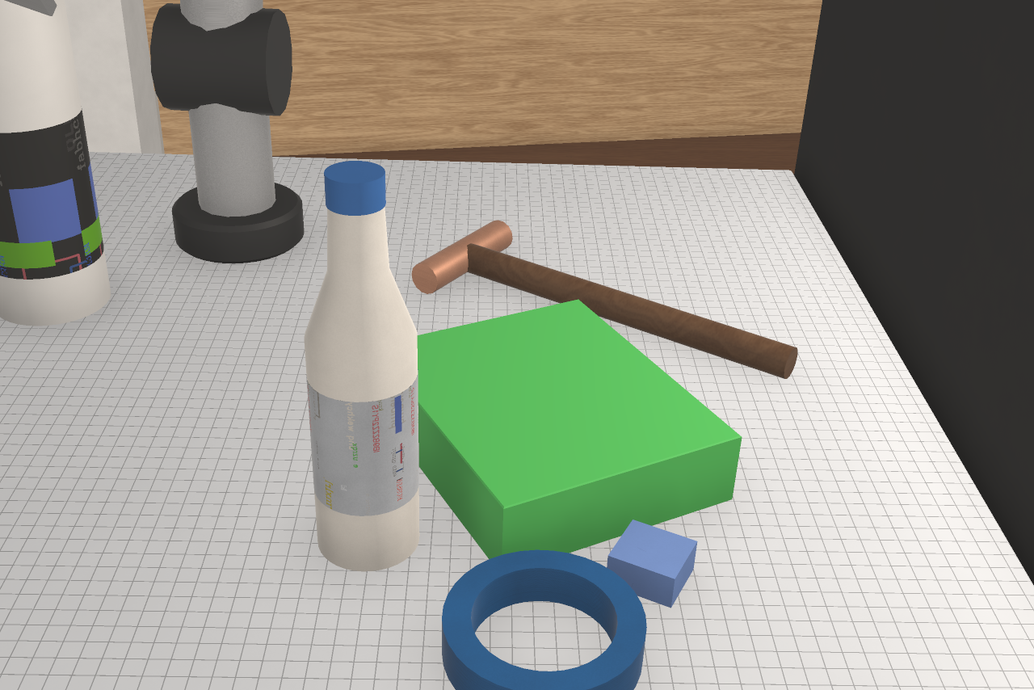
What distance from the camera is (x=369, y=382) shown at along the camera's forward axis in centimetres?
60.3

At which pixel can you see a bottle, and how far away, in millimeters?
(362, 384), 603 millimeters

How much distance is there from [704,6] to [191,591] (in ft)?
9.054

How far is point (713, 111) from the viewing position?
3269 millimetres

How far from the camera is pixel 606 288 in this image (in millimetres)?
927

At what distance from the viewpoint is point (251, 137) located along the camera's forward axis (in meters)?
0.972

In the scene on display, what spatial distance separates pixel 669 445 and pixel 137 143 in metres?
1.584

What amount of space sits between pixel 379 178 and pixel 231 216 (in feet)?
1.523

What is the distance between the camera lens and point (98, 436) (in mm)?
772

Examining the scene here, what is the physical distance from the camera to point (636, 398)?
74.3cm

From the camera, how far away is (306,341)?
612 millimetres

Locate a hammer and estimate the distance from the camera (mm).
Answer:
[599, 299], 921 mm

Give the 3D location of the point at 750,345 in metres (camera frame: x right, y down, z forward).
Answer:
(0.173, 0.000, 0.862)

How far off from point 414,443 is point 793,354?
0.338m

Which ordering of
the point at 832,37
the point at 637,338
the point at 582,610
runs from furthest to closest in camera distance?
the point at 832,37, the point at 637,338, the point at 582,610

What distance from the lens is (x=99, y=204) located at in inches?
43.15

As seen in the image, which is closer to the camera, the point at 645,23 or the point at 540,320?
the point at 540,320

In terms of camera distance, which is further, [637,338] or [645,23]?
[645,23]

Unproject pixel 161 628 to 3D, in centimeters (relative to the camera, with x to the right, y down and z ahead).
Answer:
(-19.0, 15.1, 62.1)
